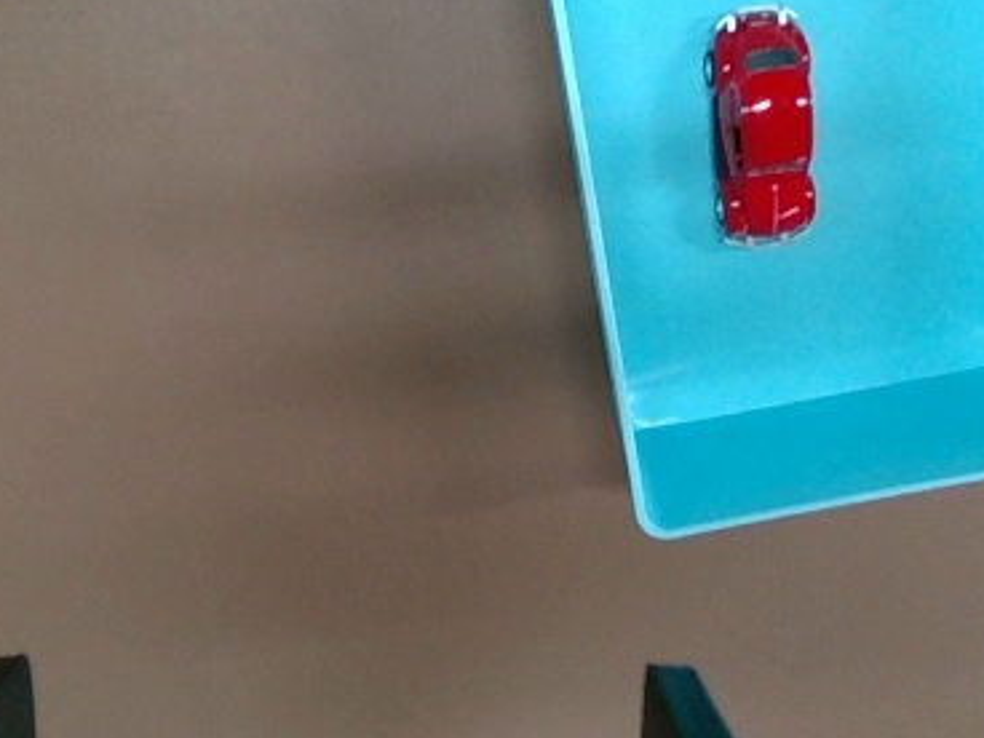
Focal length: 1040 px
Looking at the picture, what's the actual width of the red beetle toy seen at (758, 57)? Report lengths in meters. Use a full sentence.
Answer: The width across the red beetle toy seen at (758, 57) works out to 0.042 metres.
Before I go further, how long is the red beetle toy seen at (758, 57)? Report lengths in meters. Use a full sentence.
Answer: Lengthwise, the red beetle toy seen at (758, 57) comes in at around 0.111 metres.
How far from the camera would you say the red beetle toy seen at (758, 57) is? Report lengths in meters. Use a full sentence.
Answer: The z-distance from the camera to the red beetle toy seen at (758, 57) is 0.478 metres.
